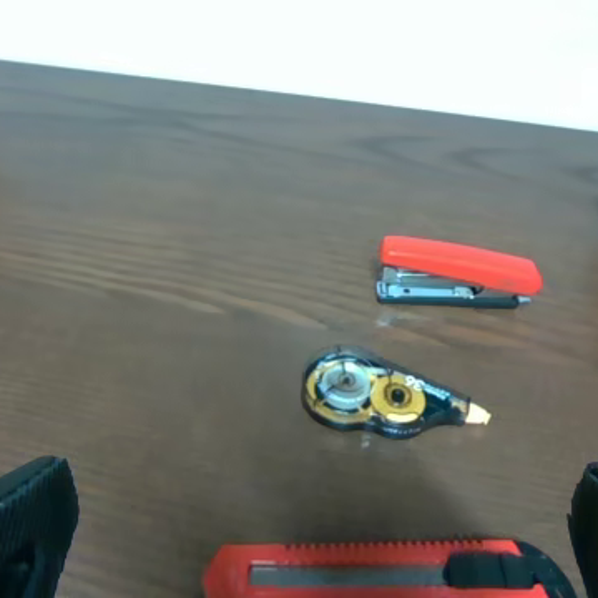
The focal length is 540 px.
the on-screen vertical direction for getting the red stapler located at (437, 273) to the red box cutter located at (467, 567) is down
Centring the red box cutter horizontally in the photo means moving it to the left.
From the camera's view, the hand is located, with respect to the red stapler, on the left.
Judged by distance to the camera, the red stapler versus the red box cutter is farther.
